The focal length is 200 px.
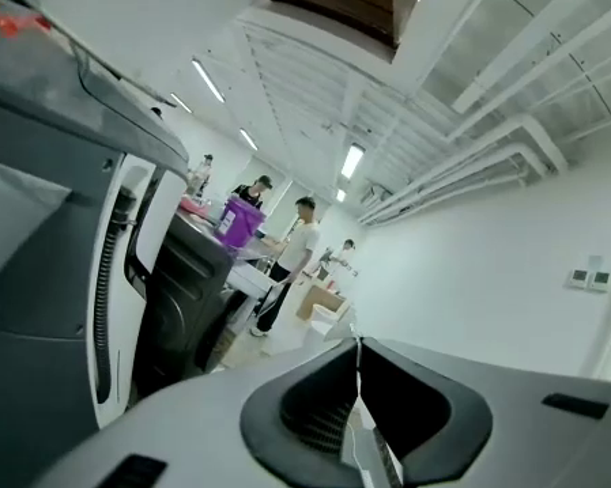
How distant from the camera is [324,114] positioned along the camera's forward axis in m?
2.774

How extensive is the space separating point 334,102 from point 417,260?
2.319m

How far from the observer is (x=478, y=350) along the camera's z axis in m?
0.858

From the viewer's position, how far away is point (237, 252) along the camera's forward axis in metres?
0.776

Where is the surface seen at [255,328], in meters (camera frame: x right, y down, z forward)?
(-0.628, 1.008, 2.436)

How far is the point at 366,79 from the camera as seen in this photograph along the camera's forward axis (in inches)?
53.79

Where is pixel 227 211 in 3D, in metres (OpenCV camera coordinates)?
(-0.299, -0.122, 0.787)

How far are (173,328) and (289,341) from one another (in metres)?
2.114

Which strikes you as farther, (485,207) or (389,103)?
(389,103)

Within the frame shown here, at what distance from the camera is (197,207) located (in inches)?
34.96

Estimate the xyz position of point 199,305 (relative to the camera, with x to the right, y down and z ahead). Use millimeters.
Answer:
(-380, 214, 708)

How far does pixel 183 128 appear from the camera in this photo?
14.262ft

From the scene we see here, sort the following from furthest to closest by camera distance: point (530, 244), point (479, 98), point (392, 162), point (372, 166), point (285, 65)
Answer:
point (372, 166), point (392, 162), point (285, 65), point (479, 98), point (530, 244)

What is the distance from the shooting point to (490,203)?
4.368 ft

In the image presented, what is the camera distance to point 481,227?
53.01 inches

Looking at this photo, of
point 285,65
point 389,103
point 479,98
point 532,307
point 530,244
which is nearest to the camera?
point 532,307

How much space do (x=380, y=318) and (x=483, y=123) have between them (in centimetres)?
234.1

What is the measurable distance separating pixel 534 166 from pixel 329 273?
4.200 metres

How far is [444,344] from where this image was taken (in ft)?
3.766

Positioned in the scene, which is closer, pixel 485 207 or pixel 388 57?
pixel 388 57

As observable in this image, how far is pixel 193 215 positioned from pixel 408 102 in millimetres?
1706

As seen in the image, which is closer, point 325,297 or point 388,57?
point 388,57

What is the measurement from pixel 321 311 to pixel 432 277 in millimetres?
1846
